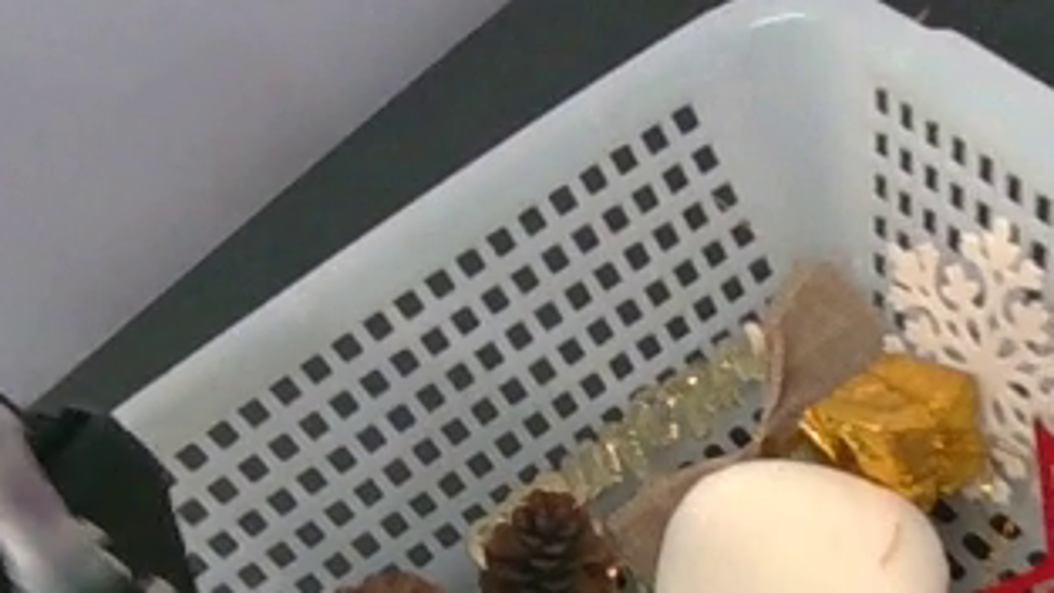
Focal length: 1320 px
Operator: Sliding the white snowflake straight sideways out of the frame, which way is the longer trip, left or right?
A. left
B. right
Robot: A
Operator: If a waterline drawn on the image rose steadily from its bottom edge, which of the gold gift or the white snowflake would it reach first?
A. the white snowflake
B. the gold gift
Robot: B
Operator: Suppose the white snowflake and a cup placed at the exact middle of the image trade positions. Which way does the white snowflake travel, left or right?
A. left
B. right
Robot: A
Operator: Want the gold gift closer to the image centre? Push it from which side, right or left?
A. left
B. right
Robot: B
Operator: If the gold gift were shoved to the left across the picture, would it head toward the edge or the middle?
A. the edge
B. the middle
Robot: B
